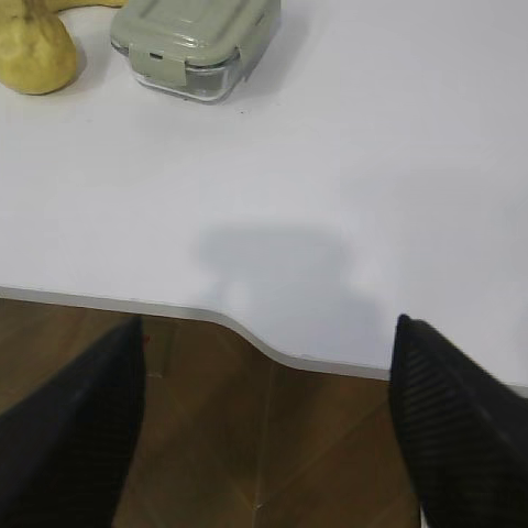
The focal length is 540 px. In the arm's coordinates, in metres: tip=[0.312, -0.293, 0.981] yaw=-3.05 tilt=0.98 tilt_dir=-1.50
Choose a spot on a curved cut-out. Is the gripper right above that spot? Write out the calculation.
Curved cut-out: at (260, 336)
Going straight down, the gripper lands at: (254, 486)
Gap right in the picture ≈ 0.004 m
Gap up in the picture ≈ 0.084 m
Picture right, in the arm's axes = (cos(yaw), sin(yaw)) = (cos(-3.05), sin(-3.05)) = (-0.996, -0.091)
Picture up, in the arm's axes = (-sin(yaw), cos(yaw)) = (0.091, -0.996)
Move = gap right × picture right + gap up × picture up = 0.004 × (-0.996, -0.091) + 0.084 × (0.091, -0.996) = (0.004, -0.084) m
New position = tip + move = (0.312, -0.293) + (0.004, -0.084) = (0.316, -0.377) m
Length of the move = √(0.004² + (-0.084)²) = 0.084 m
Lined up (within 0.02 m)? 0.084 ≥ 0.02, so no
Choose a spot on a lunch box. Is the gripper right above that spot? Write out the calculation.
Lunch box: at (195, 42)
Going straight down, the gripper lands at: (254, 486)
Gap right in the picture ≈ -0.043 m
Gap up in the picture ≈ 0.290 m
Picture right, in the arm's axes = (cos(yaw), sin(yaw)) = (cos(-3.05), sin(-3.05)) = (-0.996, -0.091)
Picture up, in the arm's axes = (-sin(yaw), cos(yaw)) = (0.091, -0.996)
Move = gap right × picture right + gap up × picture up = -0.043 × (-0.996, -0.091) + 0.290 × (0.091, -0.996) = (0.069, -0.285) m
New position = tip + move = (0.312, -0.293) + (0.069, -0.285) = (0.381, -0.578) m
Length of the move = √(0.069² + (-0.285)²) = 0.293 m
Lined up (within 0.02 m)? 0.293 ≥ 0.02, so no
